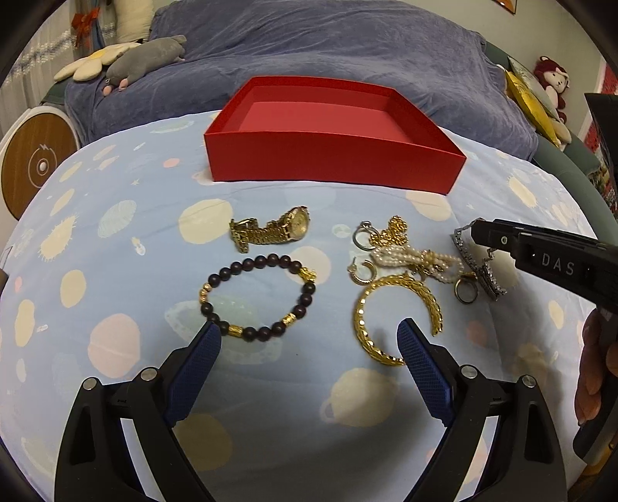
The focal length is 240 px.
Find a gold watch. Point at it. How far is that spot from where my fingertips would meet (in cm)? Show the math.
Where the fingertips would meet: at (309, 322), depth ≈ 13.1 cm
Gold watch: at (274, 229), depth ≈ 15.8 cm
Ahead = object depth - fingertip depth = 15.8 - 13.1 = 2.7 cm
Right of the fingertips ≈ -2.3 cm
Down from the fingertips ≈ -5.5 cm
Straight-line distance = √(ahead² + right² + down²) = √(2.7² + (-2.3)² + (-5.5)²) = 6.5 cm
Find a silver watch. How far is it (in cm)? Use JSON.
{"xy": [481, 267], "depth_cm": 16.5}
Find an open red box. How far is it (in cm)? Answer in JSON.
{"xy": [332, 162], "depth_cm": 19.3}
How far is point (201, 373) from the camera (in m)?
0.09
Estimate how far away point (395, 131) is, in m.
0.30
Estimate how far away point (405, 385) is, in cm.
11.4
